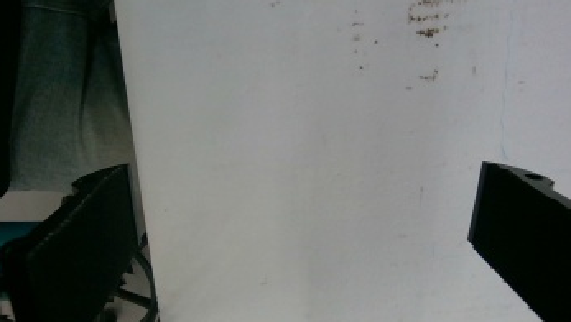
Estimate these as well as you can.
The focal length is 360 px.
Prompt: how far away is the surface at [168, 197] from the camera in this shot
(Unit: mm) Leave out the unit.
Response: 298

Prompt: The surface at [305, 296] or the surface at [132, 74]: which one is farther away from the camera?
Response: surface at [305, 296]

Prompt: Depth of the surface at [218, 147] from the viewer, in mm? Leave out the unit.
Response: 289

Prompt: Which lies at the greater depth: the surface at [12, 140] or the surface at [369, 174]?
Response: surface at [12, 140]

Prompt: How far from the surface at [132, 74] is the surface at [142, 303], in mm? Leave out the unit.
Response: 923

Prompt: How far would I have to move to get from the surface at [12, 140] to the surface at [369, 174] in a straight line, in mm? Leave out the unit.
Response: 369

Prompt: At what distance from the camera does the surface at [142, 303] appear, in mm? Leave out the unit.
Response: 1007

